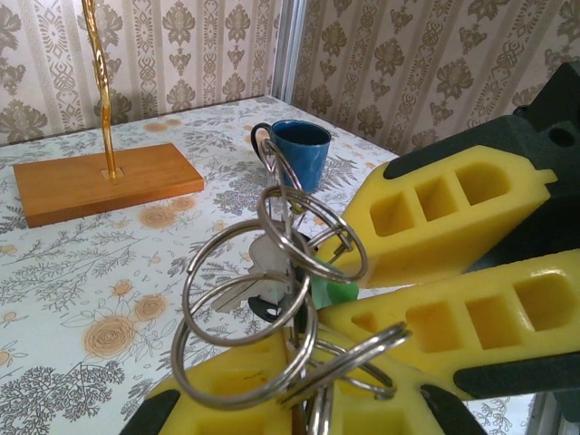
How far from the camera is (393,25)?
2.244 feet

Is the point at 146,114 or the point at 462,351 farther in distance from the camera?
the point at 146,114

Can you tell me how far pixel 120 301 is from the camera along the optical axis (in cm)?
33.6

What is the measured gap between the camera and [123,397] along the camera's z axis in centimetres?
26.8

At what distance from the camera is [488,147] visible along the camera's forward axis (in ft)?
0.302

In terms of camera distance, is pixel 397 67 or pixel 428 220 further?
pixel 397 67

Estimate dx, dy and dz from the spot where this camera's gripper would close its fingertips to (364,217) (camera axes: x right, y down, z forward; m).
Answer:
(0.018, -0.035, 0.003)

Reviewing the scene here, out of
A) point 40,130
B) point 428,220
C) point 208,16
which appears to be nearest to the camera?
point 428,220

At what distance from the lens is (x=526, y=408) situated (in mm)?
317

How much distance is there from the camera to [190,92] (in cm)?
73.1

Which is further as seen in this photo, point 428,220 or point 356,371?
point 428,220

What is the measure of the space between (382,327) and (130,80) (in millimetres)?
680

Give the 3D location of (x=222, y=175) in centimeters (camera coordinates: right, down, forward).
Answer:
(-11.0, -6.6, 54.8)

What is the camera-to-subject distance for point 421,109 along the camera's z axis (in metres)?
0.707

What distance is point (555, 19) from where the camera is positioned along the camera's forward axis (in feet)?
1.724

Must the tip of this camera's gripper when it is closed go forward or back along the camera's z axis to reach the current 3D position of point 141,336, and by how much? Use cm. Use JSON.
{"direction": "forward", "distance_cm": 21.7}

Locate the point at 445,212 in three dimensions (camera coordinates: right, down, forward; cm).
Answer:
(4.0, -0.1, 9.3)

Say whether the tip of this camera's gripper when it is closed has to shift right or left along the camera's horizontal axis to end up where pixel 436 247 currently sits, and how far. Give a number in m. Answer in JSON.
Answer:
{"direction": "right", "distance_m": 0.037}

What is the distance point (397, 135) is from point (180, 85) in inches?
18.24

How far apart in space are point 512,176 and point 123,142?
605 mm

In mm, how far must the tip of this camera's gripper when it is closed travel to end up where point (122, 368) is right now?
254

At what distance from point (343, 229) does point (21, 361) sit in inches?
12.35

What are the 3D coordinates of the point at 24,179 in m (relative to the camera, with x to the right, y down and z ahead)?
(-0.330, -0.047, 0.430)

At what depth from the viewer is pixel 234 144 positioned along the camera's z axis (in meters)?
0.638

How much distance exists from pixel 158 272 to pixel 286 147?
234mm

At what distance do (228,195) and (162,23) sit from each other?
35.8 centimetres

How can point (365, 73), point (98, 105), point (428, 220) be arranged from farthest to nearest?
point (365, 73), point (98, 105), point (428, 220)
